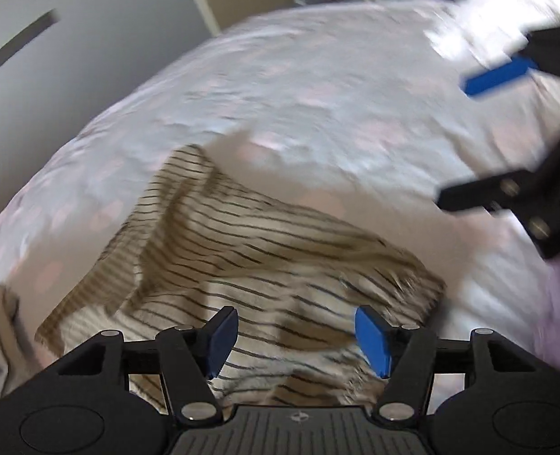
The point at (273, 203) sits 339 mm from the camera.
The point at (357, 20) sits 733 mm from the camera.
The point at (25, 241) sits 615 mm from the camera.
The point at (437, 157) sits 322 mm from the camera.
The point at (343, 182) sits 351 mm from the camera.
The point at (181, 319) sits 256 mm from the camera.
